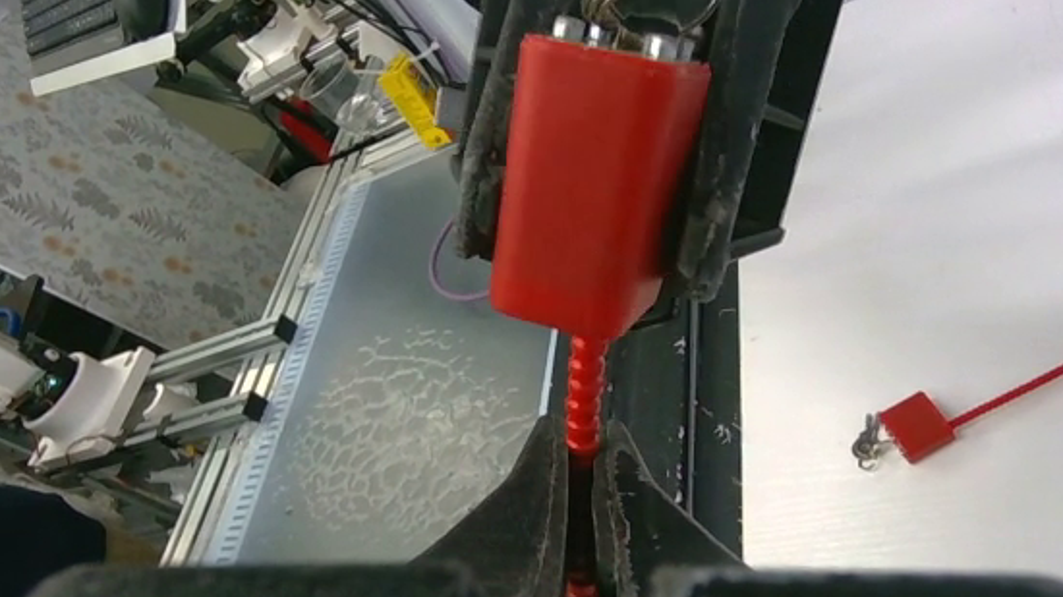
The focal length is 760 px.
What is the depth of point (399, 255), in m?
0.87
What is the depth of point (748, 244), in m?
0.16
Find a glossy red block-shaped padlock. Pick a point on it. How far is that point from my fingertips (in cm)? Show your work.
Where the fingertips would meet: pixel (587, 439), depth ≈ 14.9 cm
Glossy red block-shaped padlock: pixel (603, 118), depth ≈ 8.5 cm
Forward = object depth - fingertip depth = 8.5 - 14.9 = -6.4 cm
Right of the fingertips ≈ 0.2 cm
Down from the fingertips ≈ -4.4 cm
Total distance = sqrt(forward^2 + right^2 + down^2) = sqrt((-6.4)^2 + 0.2^2 + (-4.4)^2) = 7.8 cm
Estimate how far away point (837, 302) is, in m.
0.54
